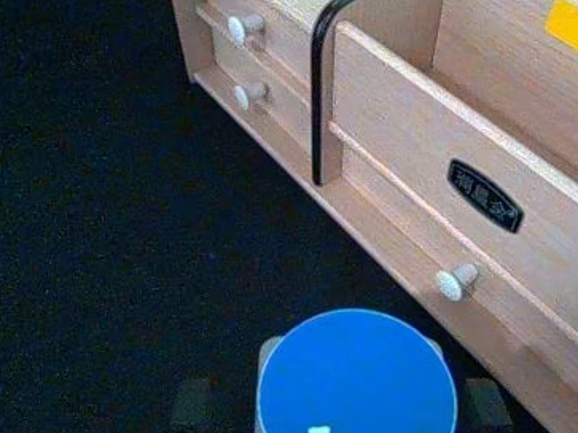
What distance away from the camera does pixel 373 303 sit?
0.254 m

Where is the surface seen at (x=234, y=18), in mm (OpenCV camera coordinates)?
(-23, -85, 268)

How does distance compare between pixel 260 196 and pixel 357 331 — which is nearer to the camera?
pixel 357 331

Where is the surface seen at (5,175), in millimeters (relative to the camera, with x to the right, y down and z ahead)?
(-136, -20, 304)

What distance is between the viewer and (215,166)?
30.4cm

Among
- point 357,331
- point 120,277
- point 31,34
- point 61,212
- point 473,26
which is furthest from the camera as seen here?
point 31,34

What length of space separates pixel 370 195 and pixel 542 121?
7.7 cm

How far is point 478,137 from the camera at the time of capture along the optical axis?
18.6 centimetres

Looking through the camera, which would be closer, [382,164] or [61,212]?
[382,164]

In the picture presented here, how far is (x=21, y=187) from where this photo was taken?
29.9 centimetres

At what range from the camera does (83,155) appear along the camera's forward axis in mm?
312

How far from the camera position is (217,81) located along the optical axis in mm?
332

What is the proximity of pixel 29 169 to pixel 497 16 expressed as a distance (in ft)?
0.735

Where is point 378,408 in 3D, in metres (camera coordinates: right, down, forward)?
(0.024, 0.051, 0.167)

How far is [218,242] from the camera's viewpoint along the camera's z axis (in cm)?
27.5

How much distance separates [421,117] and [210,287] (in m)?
0.112

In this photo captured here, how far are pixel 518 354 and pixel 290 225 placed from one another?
109mm

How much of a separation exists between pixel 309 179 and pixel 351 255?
0.043 metres

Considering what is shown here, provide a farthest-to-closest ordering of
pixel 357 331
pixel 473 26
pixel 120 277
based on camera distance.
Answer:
pixel 120 277, pixel 473 26, pixel 357 331

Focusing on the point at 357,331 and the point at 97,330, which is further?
the point at 97,330

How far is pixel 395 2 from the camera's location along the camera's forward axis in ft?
0.766

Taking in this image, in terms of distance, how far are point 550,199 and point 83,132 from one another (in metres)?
0.236

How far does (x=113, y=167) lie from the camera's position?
0.305 metres
